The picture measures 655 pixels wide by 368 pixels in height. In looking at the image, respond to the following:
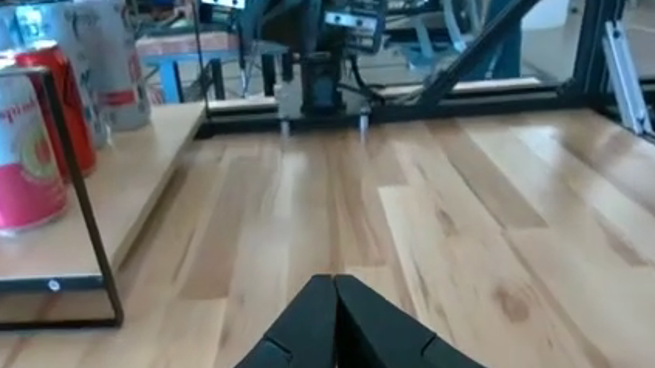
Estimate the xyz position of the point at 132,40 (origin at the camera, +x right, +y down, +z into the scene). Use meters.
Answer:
(-0.231, -0.169, 0.585)

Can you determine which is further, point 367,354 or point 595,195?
point 595,195

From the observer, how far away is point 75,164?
28.5 cm

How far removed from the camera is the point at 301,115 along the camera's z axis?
2.275ft

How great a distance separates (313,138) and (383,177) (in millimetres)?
154

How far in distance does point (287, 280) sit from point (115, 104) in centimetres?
34.5

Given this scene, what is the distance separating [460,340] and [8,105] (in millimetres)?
345

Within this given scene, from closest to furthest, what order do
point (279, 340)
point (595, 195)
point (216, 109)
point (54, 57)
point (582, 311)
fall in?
1. point (279, 340)
2. point (582, 311)
3. point (54, 57)
4. point (595, 195)
5. point (216, 109)

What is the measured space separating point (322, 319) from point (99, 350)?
288 millimetres

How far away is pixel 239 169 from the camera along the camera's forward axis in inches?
23.08

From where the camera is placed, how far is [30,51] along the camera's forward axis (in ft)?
1.374

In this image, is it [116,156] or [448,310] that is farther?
[116,156]

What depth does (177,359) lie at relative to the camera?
30.3 cm

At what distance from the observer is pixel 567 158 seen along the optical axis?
1.863 feet

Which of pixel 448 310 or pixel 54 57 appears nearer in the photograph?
pixel 448 310

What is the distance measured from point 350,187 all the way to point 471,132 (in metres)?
0.221

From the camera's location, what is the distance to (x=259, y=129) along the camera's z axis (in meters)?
0.709

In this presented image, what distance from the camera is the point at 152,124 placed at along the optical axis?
24.28 inches

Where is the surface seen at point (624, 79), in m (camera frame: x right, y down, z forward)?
(0.363, -0.127, 0.648)

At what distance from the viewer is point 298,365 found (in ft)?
0.212

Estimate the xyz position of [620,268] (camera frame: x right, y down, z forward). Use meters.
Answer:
(0.213, 0.062, 0.379)

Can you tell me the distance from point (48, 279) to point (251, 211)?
8.19 inches

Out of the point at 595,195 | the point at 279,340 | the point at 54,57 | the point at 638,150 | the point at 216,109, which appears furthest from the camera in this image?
the point at 216,109
